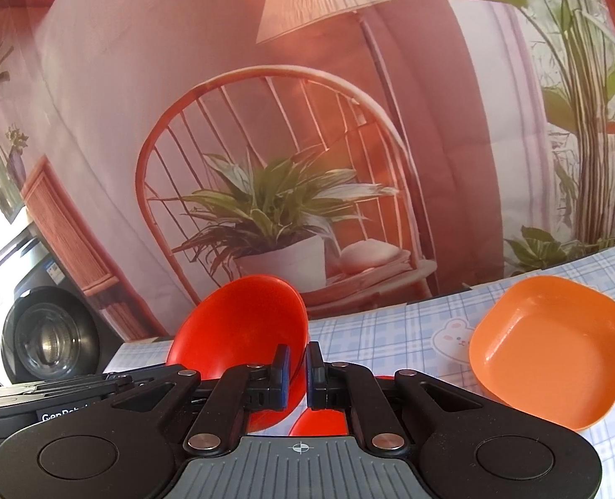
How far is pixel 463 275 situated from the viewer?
454 millimetres

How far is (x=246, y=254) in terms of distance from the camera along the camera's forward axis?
1.560 feet

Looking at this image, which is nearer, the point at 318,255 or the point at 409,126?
the point at 409,126

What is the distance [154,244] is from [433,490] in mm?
543

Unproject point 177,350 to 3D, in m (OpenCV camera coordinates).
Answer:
(-0.089, 0.067, 0.191)

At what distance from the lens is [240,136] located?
14.82 inches

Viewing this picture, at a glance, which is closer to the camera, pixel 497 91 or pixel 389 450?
pixel 389 450

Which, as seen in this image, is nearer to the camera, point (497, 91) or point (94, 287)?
point (497, 91)

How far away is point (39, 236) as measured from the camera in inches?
40.76

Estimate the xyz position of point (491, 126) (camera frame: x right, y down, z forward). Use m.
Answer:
(0.231, -0.160, 0.321)

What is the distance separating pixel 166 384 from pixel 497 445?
3.42 inches

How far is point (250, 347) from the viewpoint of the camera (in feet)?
0.63

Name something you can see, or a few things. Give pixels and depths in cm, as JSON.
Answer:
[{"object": "orange square bowl", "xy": [554, 344], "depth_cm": 20.7}, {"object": "desk", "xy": [395, 332], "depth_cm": 32.2}]

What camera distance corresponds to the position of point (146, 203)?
0.45 meters

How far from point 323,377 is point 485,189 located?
383 mm

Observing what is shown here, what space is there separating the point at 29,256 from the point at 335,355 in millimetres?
1403

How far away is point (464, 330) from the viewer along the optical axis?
0.919 feet

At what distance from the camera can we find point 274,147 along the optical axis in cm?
38.0
